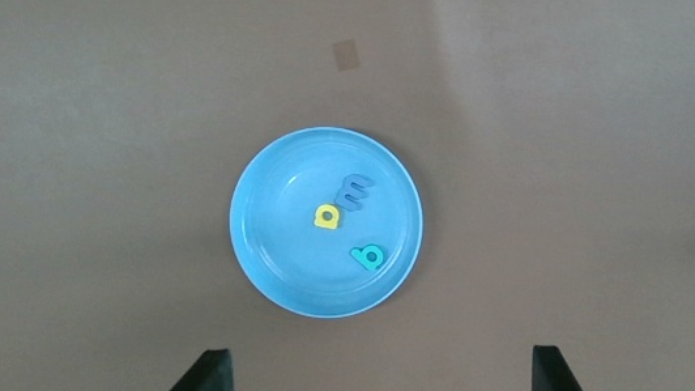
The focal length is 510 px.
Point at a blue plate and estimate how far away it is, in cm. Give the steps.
Location: (322, 271)
Edge pixels: (230, 222), (422, 222)
Span in the image = 422 − 230 = 192 px
True span ≈ 19.7 cm
Depth = focal length × true span ÷ span in the image = 510 × 19.7 ÷ 192 = 52.3 cm
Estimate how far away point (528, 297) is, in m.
0.549
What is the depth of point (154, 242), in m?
0.545
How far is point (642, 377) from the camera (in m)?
0.555
